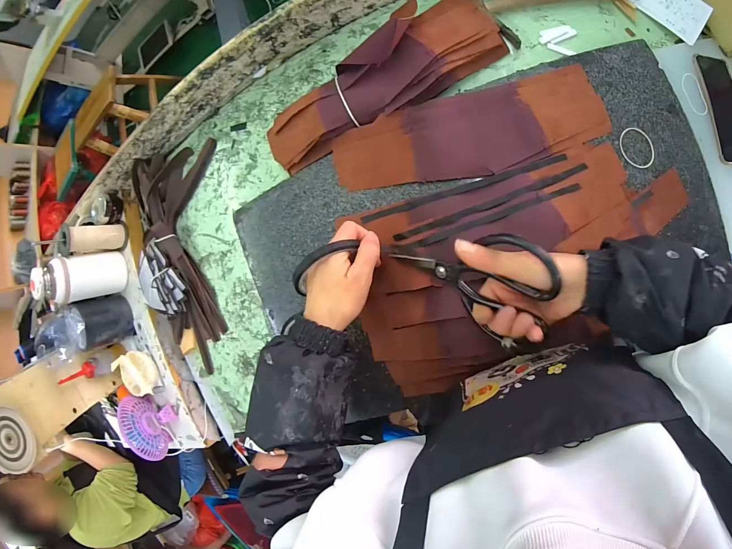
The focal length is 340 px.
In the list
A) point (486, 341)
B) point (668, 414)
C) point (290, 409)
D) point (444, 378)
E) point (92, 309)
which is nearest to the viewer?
point (668, 414)

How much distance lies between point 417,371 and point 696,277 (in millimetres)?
317

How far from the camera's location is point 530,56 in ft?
1.118

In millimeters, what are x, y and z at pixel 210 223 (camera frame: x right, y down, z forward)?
(-255, -82, 516)

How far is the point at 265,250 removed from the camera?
17.71 inches

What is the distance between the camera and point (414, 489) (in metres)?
0.228

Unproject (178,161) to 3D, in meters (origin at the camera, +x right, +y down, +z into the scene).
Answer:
(-0.330, -0.194, 0.512)

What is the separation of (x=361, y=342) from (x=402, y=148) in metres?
0.237

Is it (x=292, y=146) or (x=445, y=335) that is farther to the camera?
(x=292, y=146)

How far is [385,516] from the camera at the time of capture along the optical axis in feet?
0.760

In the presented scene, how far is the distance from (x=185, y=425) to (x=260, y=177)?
48.3cm

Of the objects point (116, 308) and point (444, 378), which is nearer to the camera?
point (444, 378)

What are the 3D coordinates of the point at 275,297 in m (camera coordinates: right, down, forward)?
(-0.122, 0.031, 0.454)

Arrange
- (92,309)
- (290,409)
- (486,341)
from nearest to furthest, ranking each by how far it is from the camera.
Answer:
1. (290,409)
2. (486,341)
3. (92,309)

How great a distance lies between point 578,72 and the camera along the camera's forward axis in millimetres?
299

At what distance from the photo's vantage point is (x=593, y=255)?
23.7cm

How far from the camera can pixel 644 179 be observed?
0.965ft

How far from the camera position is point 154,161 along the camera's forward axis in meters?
0.500

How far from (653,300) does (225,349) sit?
1.897 feet

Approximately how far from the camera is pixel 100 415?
0.704 metres

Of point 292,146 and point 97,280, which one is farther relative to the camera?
point 97,280

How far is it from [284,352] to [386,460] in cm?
14.3

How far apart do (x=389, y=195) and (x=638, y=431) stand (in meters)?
0.342
